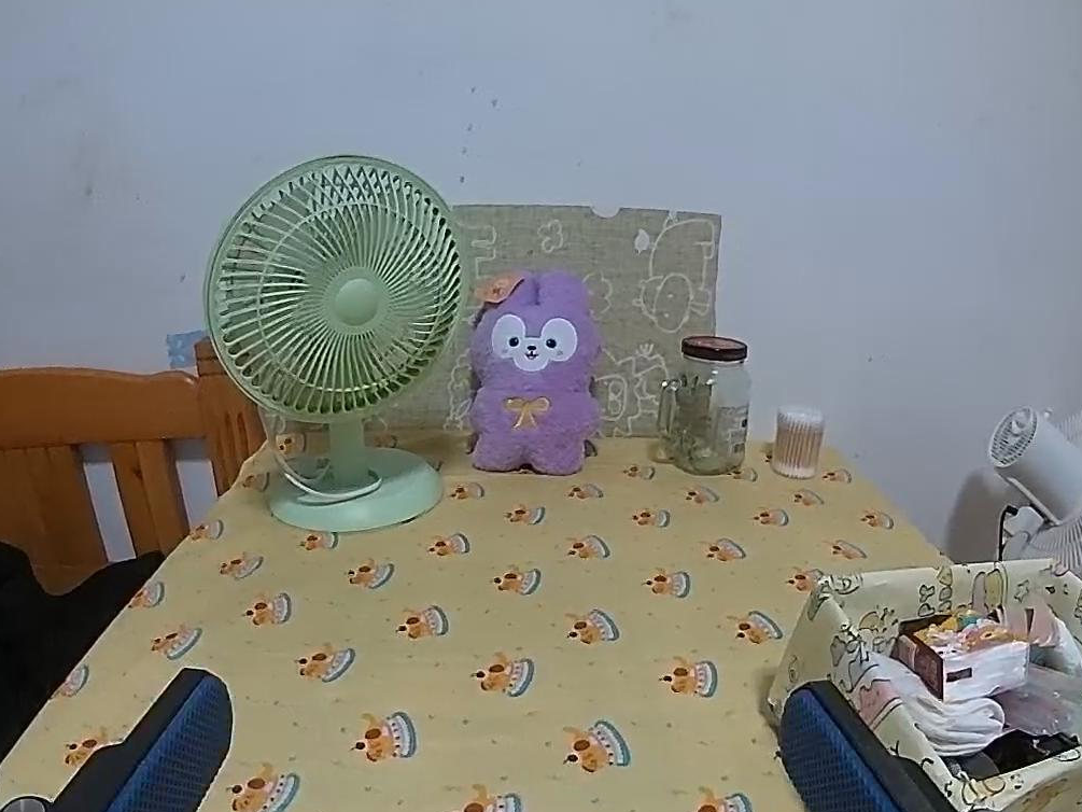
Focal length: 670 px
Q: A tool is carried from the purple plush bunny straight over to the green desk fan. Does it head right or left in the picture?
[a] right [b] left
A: b
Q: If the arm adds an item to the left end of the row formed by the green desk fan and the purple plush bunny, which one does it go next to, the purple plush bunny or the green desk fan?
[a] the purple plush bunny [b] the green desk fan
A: b
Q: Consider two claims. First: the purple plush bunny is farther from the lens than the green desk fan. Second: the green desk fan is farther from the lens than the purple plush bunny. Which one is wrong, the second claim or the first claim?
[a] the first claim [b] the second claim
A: b
